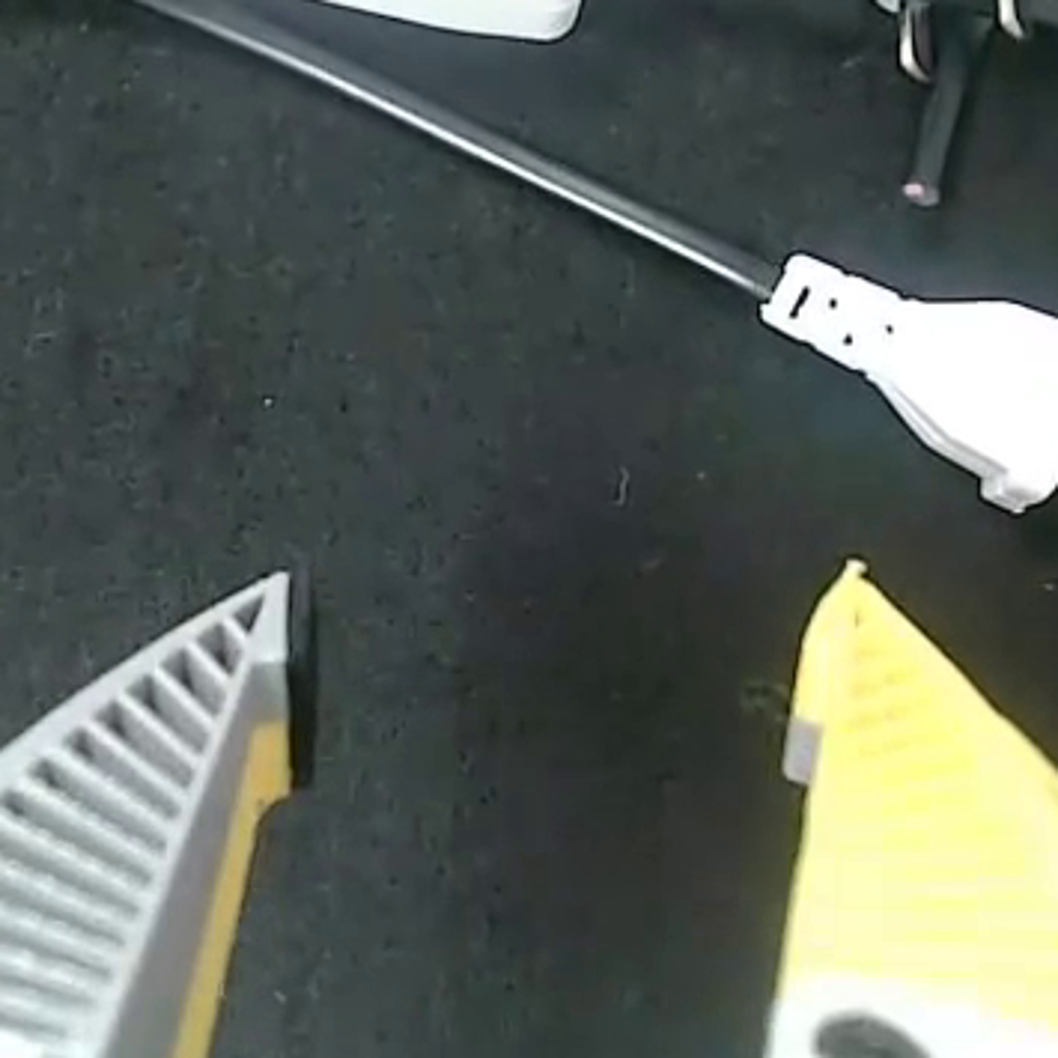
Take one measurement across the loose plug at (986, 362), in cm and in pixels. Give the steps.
Actual size ≈ 2.1 cm
Edges: (965, 470), (999, 301)
Size in pixels = √((999 - 965)² + (470 - 301)²) = 172 px
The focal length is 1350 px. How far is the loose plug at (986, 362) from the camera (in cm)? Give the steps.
Depth = focal length × actual size / size in pixels = 1350 × 2.1 / 172 = 16.5 cm
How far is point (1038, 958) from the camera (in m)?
0.087
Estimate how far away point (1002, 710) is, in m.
0.165
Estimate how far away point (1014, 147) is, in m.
0.177
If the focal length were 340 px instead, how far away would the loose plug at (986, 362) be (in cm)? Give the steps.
Depth = focal length × actual size / size in pixels = 340 × 2.1 / 172 = 4.2 cm
